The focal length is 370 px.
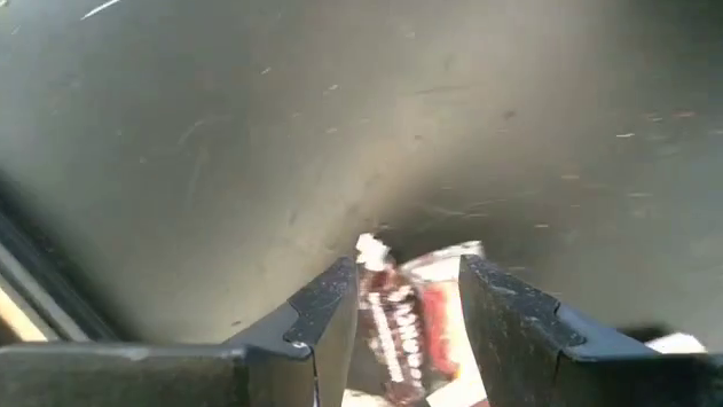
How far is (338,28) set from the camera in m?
0.195

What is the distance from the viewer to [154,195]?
212 mm

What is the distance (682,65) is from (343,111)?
161 mm

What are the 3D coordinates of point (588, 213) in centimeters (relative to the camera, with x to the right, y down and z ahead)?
(10.9, 0.5, 17.7)

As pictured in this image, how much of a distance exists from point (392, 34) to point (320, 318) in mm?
164

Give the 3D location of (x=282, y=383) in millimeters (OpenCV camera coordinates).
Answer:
(-10, 23, 48)

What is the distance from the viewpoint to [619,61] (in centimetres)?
17.4

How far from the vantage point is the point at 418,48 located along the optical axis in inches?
7.43

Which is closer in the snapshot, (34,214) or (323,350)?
(323,350)

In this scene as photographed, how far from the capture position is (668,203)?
171mm

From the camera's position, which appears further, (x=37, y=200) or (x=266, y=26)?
(x=37, y=200)

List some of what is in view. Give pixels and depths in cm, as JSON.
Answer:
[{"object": "reddish-brown candy", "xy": [407, 325], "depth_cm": 18.6}]

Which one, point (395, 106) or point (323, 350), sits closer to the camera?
point (323, 350)

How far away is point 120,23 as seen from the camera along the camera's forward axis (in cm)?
21.4

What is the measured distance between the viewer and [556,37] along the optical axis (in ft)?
0.585

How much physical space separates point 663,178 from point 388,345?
0.154 metres

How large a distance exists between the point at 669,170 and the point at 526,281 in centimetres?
8.4

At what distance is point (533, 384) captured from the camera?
0.206 feet
